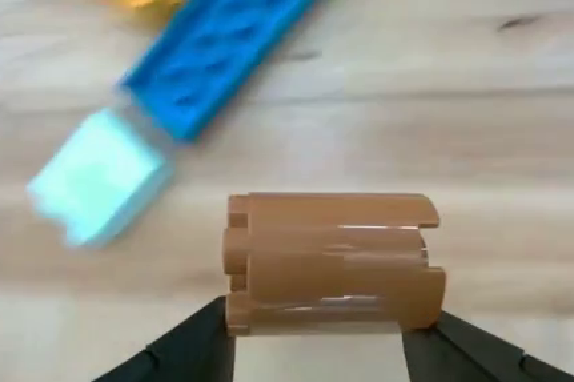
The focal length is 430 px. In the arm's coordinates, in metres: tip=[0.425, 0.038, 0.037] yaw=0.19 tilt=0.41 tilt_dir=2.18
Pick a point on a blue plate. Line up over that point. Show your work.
Blue plate: pixel (216, 60)
Spot straight below the gripper: (321, 314)
Error right in the image: about -0.040 m
Error up in the image: about 0.082 m
Image right, in the arm's axes = (cos(yaw), sin(yaw)) = (cos(0.19), sin(0.19)) = (0.982, 0.189)
Image up, in the arm's axes = (-sin(yaw), cos(yaw)) = (-0.189, 0.982)
Move = error right * image right + error up * image up = -0.040 * (0.982, 0.189) + 0.082 * (-0.189, 0.982) = (-0.055, 0.073) m
New position = tip + move = (0.425, 0.038) + (-0.055, 0.073) = (0.370, 0.111) m
Length of the move = sqrt((-0.055)^2 + 0.073^2) = 0.091 m
Lined up before moving (within 0.02 m)? 0.091 >= 0.02, so no
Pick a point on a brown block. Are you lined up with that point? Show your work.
Brown block: pixel (334, 261)
Spot straight below the gripper: (321, 314)
Error right in the image: about 0.005 m
Error up in the image: about 0.013 m
Image right, in the arm's axes = (cos(yaw), sin(yaw)) = (cos(0.19), sin(0.19)) = (0.982, 0.189)
Image up, in the arm's axes = (-sin(yaw), cos(yaw)) = (-0.189, 0.982)
Move = error right * image right + error up * image up = 0.005 * (0.982, 0.189) + 0.013 * (-0.189, 0.982) = (0.002, 0.014) m
New position = tip + move = (0.425, 0.038) + (0.002, 0.014) = (0.427, 0.052) m
Length of the move = sqrt(0.002^2 + 0.014^2) = 0.014 m
Lined up (within 0.02 m)? 0.014 < 0.02, so yes
